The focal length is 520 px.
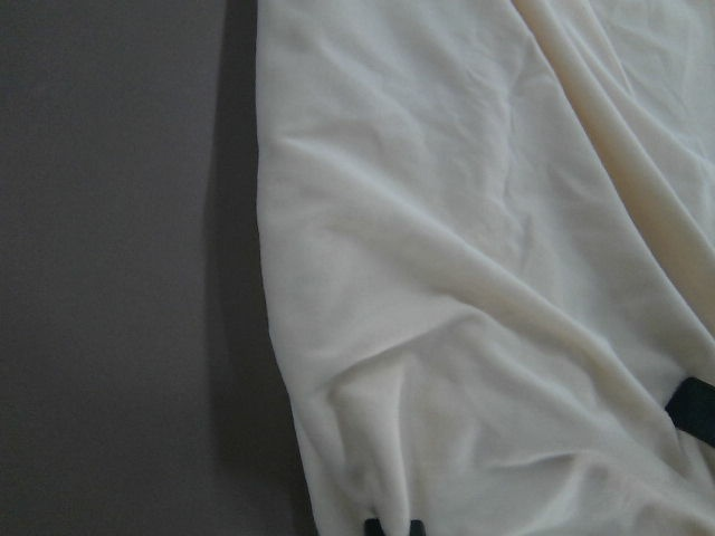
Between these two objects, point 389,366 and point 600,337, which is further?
point 600,337

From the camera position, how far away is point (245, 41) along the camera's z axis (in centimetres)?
18.7

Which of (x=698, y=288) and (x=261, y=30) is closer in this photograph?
(x=261, y=30)

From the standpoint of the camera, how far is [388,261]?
180 mm

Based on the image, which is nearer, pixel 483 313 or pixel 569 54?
pixel 483 313

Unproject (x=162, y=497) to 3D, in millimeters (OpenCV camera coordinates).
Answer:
(-58, 67, 154)

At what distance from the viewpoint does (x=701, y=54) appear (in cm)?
27.5

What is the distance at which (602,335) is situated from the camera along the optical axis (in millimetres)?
216

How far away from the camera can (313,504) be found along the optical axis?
0.523 ft

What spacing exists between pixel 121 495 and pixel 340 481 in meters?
0.064

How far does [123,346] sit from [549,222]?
0.553ft

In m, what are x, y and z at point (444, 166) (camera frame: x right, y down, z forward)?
(0.034, -0.041, 0.203)

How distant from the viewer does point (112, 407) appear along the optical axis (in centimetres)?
15.3

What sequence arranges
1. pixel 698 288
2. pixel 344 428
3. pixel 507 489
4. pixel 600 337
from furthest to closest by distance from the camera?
1. pixel 698 288
2. pixel 600 337
3. pixel 507 489
4. pixel 344 428

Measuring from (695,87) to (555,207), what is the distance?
0.122 m

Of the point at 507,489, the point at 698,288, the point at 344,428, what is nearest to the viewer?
the point at 344,428

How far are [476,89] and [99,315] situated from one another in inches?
6.51

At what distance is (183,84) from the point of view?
0.580ft

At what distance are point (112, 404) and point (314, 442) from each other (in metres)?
0.061

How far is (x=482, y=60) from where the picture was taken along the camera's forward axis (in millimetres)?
219

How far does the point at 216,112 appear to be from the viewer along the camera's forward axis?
17.9 centimetres

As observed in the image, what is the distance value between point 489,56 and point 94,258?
0.174m

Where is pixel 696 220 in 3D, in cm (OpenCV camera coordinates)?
(16.1, -2.4, 24.7)
